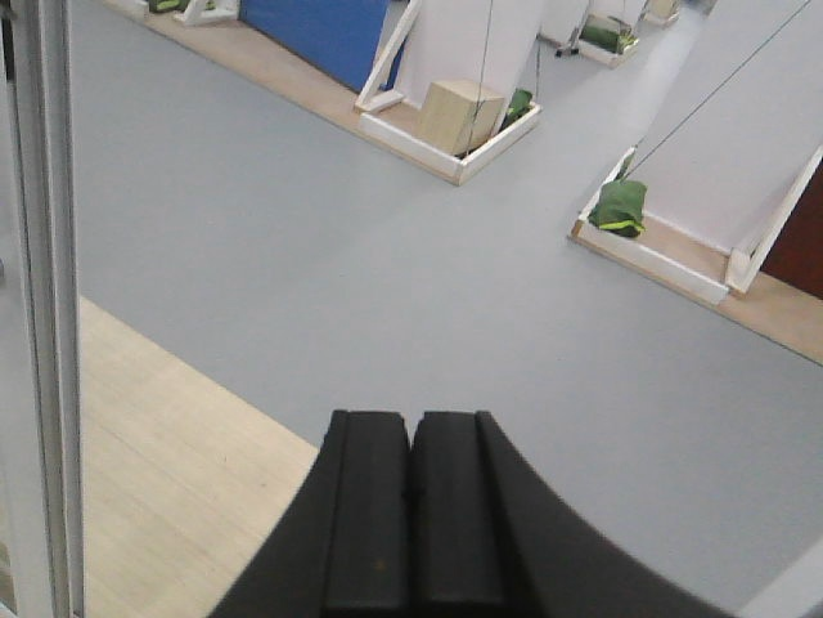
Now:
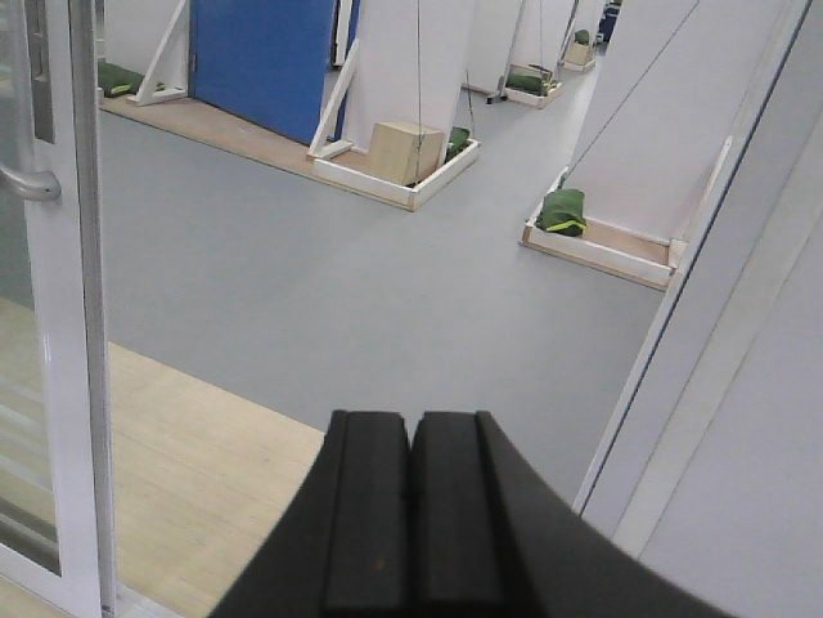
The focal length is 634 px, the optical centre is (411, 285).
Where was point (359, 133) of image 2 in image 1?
[414, 83]
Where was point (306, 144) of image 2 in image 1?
[356, 91]
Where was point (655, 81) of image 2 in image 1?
[750, 75]
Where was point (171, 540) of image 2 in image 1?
[150, 573]
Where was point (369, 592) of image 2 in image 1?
on the gripper
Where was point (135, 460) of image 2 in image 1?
[125, 469]
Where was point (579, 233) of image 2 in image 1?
[634, 235]
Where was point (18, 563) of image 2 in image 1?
out of view
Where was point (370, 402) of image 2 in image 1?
hidden
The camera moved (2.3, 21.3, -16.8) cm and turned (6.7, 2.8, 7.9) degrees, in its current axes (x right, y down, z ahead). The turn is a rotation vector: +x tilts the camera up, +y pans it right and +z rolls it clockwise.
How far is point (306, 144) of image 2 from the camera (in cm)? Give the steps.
In image 1: (356, 91)
Lens distortion: small
With the camera's turn undone = (356, 91) rotated by (-6.7, -2.8, -7.9) degrees = (306, 180)
Parallax in y = 180 - 144 = 36 px
Pixels from centre = 180 - 285 = -105 px
Depth = (focal length * move down - pixels from centre * move ahead) / parallax = (634 * 21.3 - (-105) * (-16.8)) / 36 = (13504.2 - 1764) / 36 = 11740.2 / 36 = 326.1 cm
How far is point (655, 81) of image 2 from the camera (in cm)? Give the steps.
In image 1: (750, 75)
Lens distortion: small
With the camera's turn undone = (750, 75) rotated by (-6.7, -2.8, -7.9) degrees = (676, 119)
Parallax in y = 119 - 81 = 38 px
Pixels from centre = 119 - 285 = -166 px
Depth = (focal length * move down - pixels from centre * move ahead) / parallax = (634 * 21.3 - (-166) * (-16.8)) / 38 = (13504.2 - 2788.8) / 38 = 10715.4 / 38 = 282.0 cm
